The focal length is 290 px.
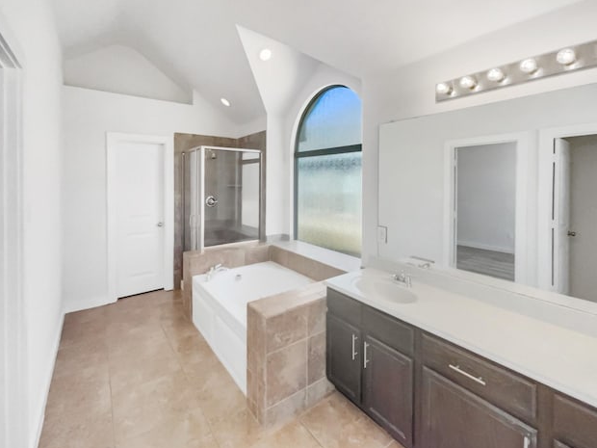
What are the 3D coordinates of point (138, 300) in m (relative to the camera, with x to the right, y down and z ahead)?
(-2.06, 0.97, 3.70)

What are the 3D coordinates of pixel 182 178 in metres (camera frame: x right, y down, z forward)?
(-1.61, -0.63, 4.00)

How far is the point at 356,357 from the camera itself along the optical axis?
1798 mm

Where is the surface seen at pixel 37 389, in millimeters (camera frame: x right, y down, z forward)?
(-1561, 987, 1723)

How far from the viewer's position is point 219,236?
3.82m

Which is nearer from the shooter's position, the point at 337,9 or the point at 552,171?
the point at 552,171

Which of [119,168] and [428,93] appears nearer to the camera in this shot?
[428,93]

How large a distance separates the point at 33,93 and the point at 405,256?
2.54 m

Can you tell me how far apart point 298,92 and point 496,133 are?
245 centimetres

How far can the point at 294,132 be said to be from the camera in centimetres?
375

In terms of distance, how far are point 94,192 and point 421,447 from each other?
395 cm

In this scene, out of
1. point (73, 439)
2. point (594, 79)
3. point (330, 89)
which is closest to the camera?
point (594, 79)

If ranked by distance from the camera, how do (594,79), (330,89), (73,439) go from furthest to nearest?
(330,89) > (73,439) > (594,79)

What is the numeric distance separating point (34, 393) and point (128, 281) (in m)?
2.29

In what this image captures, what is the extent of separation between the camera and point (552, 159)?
147 centimetres

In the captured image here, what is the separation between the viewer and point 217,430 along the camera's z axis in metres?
1.75

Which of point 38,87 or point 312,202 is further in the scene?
point 312,202

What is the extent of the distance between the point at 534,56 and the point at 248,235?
10.9ft

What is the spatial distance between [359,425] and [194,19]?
3.57m

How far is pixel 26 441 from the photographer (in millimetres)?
1315

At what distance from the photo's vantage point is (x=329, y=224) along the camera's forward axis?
3423mm

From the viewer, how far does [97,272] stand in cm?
352

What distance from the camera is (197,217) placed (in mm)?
3759
